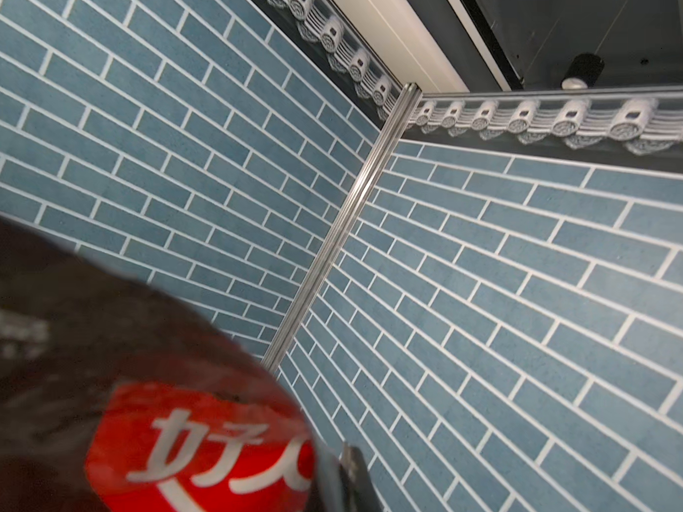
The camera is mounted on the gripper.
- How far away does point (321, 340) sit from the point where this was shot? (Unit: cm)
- Roughly 76.0 centimeters.
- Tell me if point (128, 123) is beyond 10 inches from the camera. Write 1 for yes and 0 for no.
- 1
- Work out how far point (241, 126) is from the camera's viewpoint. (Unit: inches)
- Roughly 25.2 inches.
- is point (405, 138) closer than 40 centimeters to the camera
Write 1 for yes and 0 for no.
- 0
